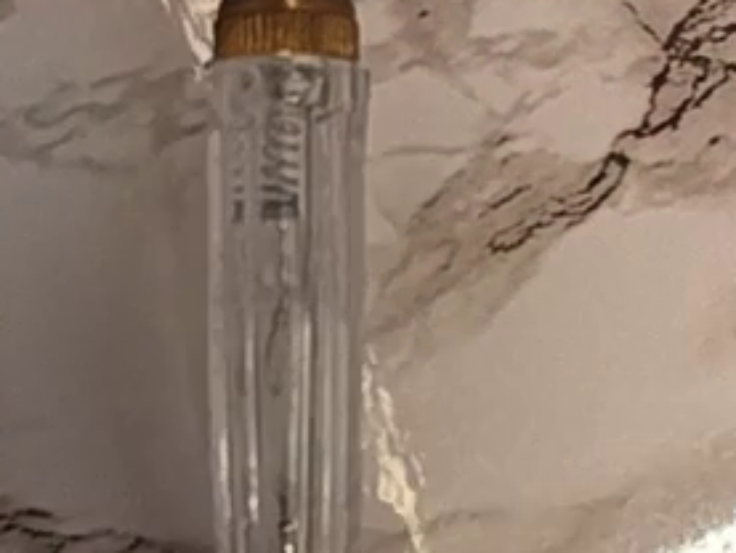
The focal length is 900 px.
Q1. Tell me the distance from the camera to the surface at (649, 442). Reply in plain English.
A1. 10.9 cm.

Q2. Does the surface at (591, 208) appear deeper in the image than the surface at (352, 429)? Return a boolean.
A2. True

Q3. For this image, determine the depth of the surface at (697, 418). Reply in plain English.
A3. It's roughly 11.0 cm from the lens.

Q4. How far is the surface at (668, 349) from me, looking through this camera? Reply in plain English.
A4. 10.9 cm, roughly.

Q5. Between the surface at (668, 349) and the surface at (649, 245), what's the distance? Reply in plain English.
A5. 1.3 cm or so.

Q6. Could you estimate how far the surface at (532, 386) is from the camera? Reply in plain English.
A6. About 10.6 cm from the camera.

